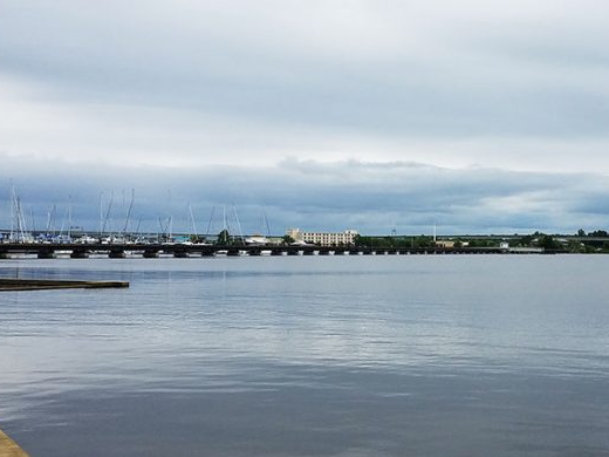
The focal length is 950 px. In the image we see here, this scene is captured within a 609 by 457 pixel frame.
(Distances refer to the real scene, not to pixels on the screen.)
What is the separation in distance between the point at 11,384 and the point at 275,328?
18.3m

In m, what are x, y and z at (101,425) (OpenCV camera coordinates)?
(-3.83, 3.74, 18.34)

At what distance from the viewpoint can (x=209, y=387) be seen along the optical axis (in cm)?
2353

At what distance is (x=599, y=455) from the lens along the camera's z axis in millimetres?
15967

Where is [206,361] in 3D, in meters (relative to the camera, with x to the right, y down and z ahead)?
(-2.93, 4.01, 28.91)

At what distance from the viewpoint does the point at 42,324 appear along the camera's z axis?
41.3 m

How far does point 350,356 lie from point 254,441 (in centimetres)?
1334

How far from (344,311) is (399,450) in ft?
121

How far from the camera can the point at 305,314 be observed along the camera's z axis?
1957 inches

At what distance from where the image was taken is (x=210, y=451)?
16345mm

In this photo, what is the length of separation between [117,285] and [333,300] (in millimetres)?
20955

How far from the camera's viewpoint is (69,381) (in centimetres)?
2420

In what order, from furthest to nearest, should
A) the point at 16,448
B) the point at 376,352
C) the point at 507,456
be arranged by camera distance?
the point at 376,352 > the point at 507,456 > the point at 16,448

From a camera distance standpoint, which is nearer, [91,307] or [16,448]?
[16,448]

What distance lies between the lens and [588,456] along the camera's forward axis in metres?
15.9

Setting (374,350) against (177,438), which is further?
(374,350)

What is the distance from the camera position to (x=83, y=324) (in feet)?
137

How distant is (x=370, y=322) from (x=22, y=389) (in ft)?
78.0

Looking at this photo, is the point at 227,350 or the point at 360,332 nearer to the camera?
the point at 227,350

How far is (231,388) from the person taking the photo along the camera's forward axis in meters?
23.4

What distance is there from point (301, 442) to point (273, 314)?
3278 cm

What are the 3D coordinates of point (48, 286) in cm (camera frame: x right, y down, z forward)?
(-1889, 430, 7206)

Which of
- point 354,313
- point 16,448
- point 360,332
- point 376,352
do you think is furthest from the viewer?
point 354,313
